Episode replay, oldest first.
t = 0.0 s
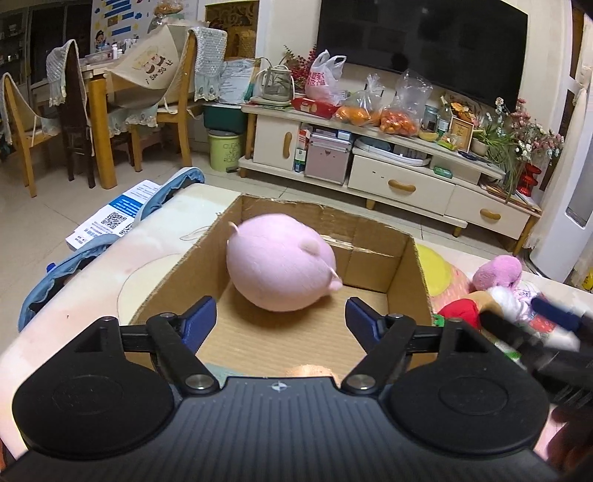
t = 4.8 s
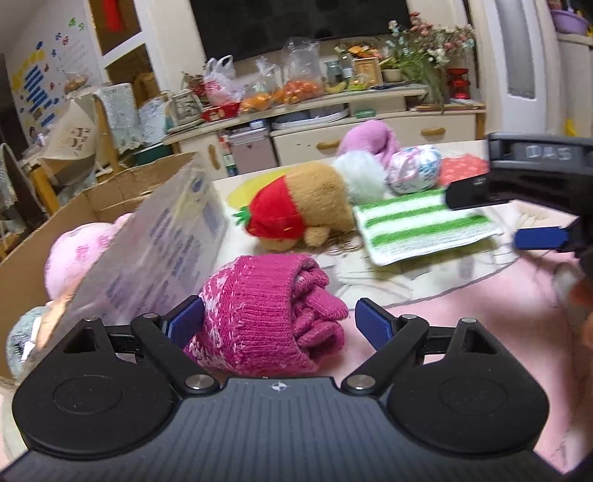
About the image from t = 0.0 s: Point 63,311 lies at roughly 0.211 metres from the camera.
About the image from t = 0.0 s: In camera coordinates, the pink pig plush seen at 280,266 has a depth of 0.214 metres.
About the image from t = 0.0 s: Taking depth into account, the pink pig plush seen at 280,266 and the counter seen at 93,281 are 0.220 metres apart.
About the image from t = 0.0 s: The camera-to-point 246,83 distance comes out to 1.281 metres.
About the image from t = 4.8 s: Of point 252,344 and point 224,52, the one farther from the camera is point 224,52.
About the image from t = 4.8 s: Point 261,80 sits 0.991 metres from the camera.
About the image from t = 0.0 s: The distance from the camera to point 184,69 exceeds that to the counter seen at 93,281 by 0.832 metres.
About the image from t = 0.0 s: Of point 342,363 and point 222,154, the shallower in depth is point 342,363.
